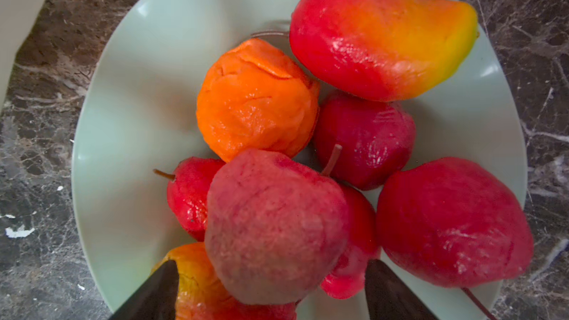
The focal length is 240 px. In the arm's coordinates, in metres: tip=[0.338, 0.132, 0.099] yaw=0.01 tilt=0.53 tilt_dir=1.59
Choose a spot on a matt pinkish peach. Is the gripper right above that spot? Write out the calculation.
Matt pinkish peach: pixel (272, 225)
Where the gripper would land: (272, 270)
Offset right in the image ≈ 0.000 m
Offset up in the image ≈ 0.020 m
Image right, in the arm's axes = (cos(yaw), sin(yaw)) = (cos(0.01), sin(0.01)) = (1.000, 0.010)
Image up, in the arm's axes = (-sin(yaw), cos(yaw)) = (-0.010, 1.000)
Move = offset right * image right + offset up * image up = 0.000 * (1.000, 0.010) + 0.020 * (-0.010, 1.000) = (0.000, 0.020) m
Goal = tip + move = (0.338, 0.132) + (0.000, 0.020) = (0.338, 0.152) m
Distance to move = sqrt(0.000^2 + 0.020^2) = 0.02000 m
Lined up (within 0.02 m)? 0.02000 >= 0.02, so no
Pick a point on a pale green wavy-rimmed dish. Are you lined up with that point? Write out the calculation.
Pale green wavy-rimmed dish: pixel (138, 99)
Where the gripper would land: (272, 270)
Offset right in the image ≈ -0.075 m
Offset up in the image ≈ 0.071 m
Image right, in the arm's axes = (cos(yaw), sin(yaw)) = (cos(0.01), sin(0.01)) = (1.000, 0.010)
Image up, in the arm's axes = (-sin(yaw), cos(yaw)) = (-0.010, 1.000)
Move = offset right * image right + offset up * image up = -0.075 * (1.000, 0.010) + 0.071 * (-0.010, 1.000) = (-0.076, 0.070) m
Goal = tip + move = (0.338, 0.132) + (-0.076, 0.070) = (0.262, 0.202) m
Distance to move = sqrt((-0.076)^2 + 0.070^2) = 0.103 m
Lined up (within 0.02 m)? 0.103 >= 0.02, so no
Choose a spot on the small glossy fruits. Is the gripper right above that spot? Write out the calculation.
Small glossy fruits: pixel (253, 99)
Where the gripper would land: (272, 270)
Offset right in the image ≈ -0.009 m
Offset up in the image ≈ 0.068 m
Image right, in the arm's axes = (cos(yaw), sin(yaw)) = (cos(0.01), sin(0.01)) = (1.000, 0.010)
Image up, in the arm's axes = (-sin(yaw), cos(yaw)) = (-0.010, 1.000)
Move = offset right * image right + offset up * image up = -0.009 * (1.000, 0.010) + 0.068 * (-0.010, 1.000) = (-0.010, 0.068) m
Goal = tip + move = (0.338, 0.132) + (-0.010, 0.068) = (0.328, 0.200) m
Distance to move = sqrt((-0.010)^2 + 0.068^2) = 0.069 m
Lined up (within 0.02 m)? 0.069 >= 0.02, so no
